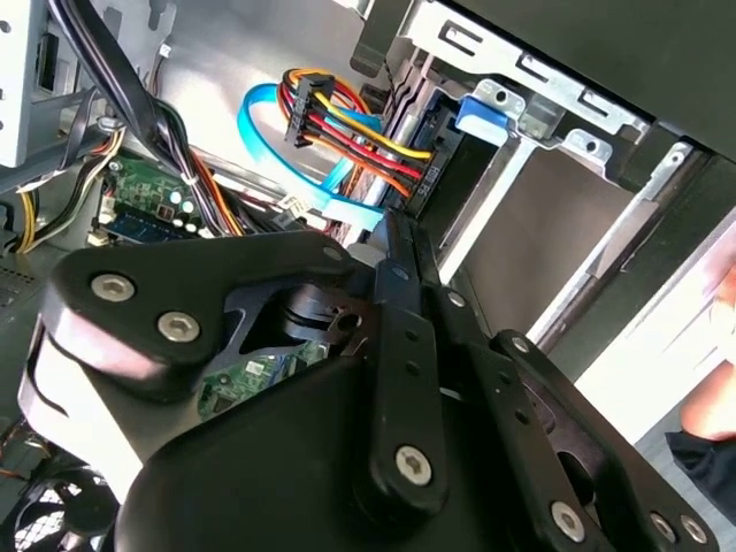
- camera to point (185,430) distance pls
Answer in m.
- 0.068 m
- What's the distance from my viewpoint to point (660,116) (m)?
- 0.133 m
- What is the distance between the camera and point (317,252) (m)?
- 0.112 m
